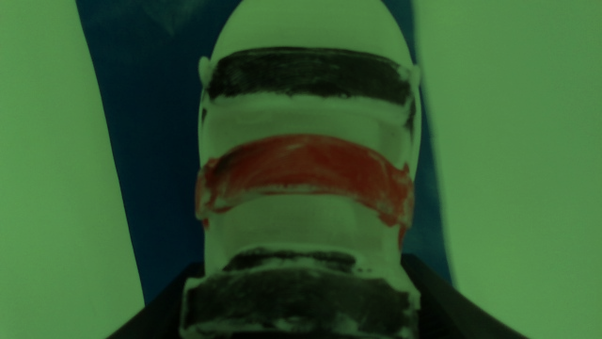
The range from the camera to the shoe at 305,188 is 3.1 in.
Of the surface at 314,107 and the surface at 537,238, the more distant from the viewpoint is the surface at 537,238.
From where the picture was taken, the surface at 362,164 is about 3.3 in away.
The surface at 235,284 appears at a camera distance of 2.8 in.
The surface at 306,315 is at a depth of 2.8 in.
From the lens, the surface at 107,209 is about 7.3 in away.
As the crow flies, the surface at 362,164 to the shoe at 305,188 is 0.5 in.
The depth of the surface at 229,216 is 3.2 in.
